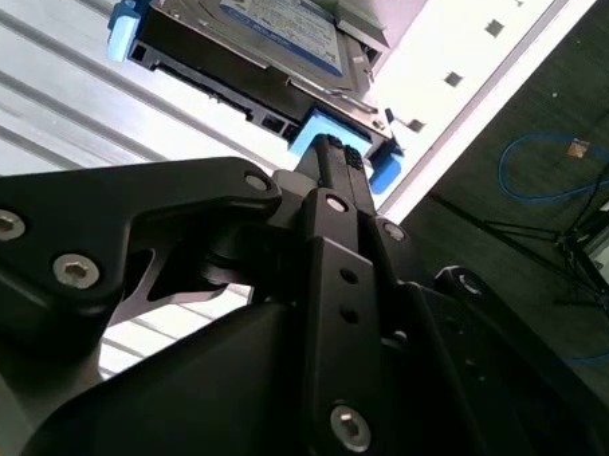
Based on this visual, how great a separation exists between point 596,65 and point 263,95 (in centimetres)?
120.7

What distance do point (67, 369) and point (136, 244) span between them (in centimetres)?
2.6

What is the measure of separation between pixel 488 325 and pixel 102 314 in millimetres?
73

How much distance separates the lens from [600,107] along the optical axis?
3.989ft

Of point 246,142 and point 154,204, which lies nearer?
point 154,204

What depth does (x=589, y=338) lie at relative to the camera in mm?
1624

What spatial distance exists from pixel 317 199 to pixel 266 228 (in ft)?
0.047

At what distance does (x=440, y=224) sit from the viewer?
1.391 metres

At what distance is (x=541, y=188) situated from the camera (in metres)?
1.340

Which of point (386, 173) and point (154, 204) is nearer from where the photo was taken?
point (154, 204)

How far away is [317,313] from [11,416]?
0.145 feet

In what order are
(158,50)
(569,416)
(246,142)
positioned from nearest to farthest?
(569,416) < (158,50) < (246,142)

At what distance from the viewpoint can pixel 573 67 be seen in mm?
1160

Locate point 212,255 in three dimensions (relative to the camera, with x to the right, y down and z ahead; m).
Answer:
(-0.020, 0.006, 0.113)

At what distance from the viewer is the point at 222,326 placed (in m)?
0.082

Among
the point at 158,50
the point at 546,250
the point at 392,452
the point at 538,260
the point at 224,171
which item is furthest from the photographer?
the point at 546,250

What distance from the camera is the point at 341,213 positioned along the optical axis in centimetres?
12.0

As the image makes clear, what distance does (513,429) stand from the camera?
77mm

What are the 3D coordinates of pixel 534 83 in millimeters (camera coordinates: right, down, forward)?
(516, -324, 1182)

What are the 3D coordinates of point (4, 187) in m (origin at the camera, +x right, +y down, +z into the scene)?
(-0.046, -0.006, 0.080)

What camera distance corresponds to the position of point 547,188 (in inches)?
52.74

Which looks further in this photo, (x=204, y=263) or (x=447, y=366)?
(x=204, y=263)
